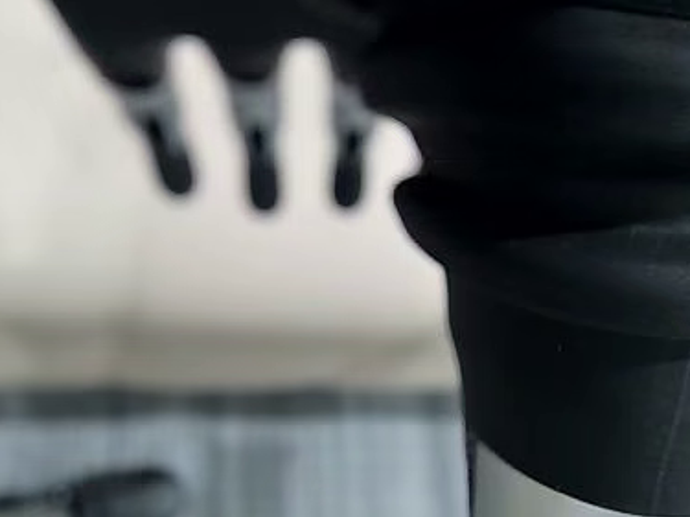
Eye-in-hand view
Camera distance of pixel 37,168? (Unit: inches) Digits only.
15.1
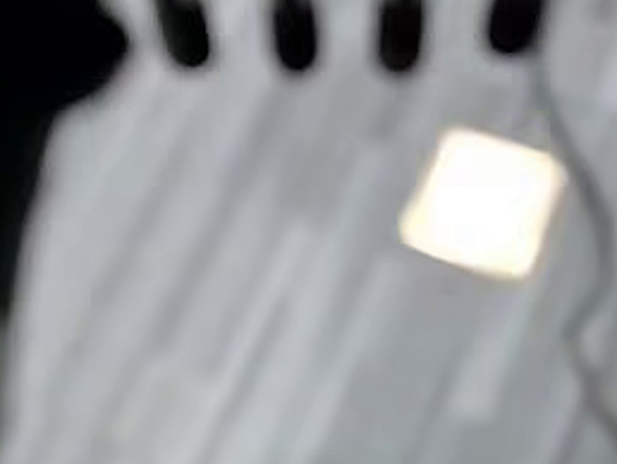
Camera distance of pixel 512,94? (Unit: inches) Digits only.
27.5
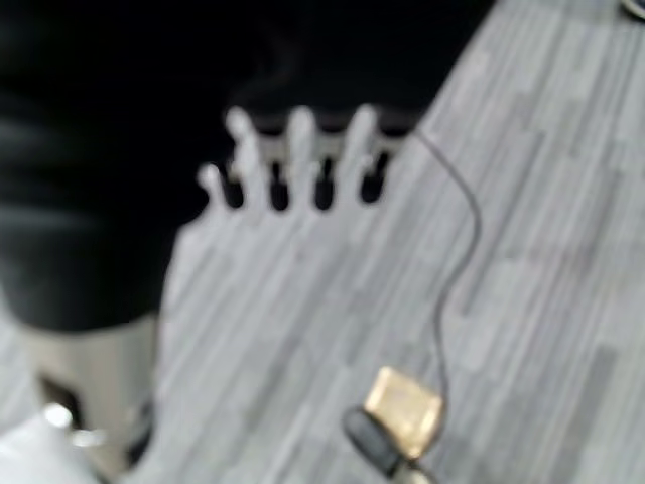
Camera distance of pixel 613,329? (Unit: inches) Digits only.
21.5
